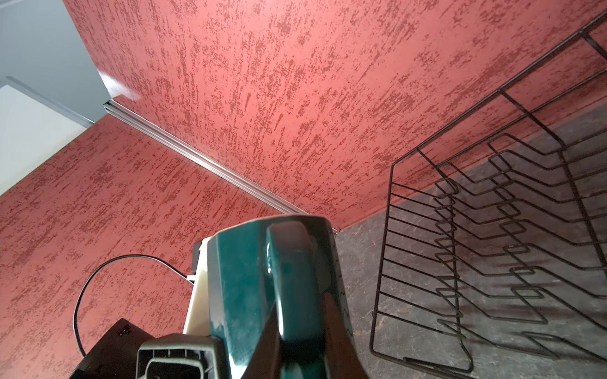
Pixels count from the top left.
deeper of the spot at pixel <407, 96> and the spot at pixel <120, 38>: The spot at pixel <120, 38>
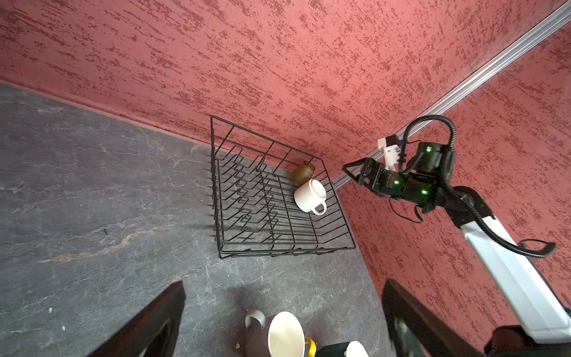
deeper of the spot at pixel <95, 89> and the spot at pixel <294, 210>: The spot at pixel <294, 210>
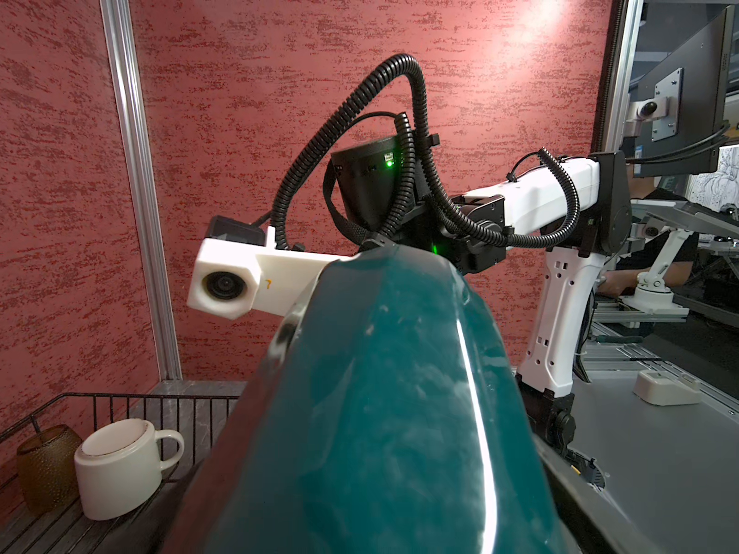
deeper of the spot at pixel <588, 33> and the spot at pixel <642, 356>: The spot at pixel <642, 356>
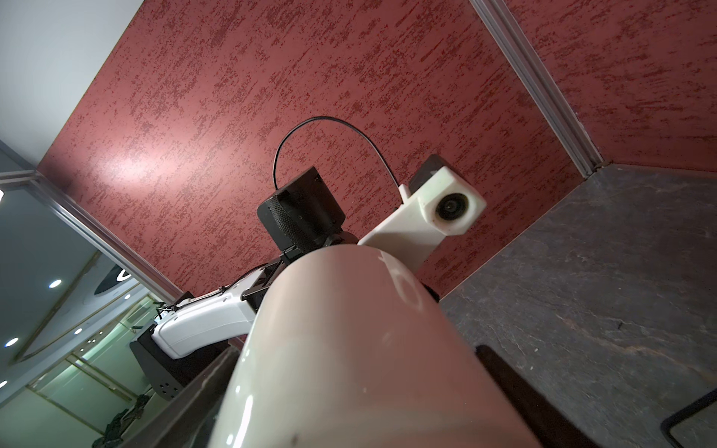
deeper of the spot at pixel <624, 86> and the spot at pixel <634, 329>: The spot at pixel <624, 86>
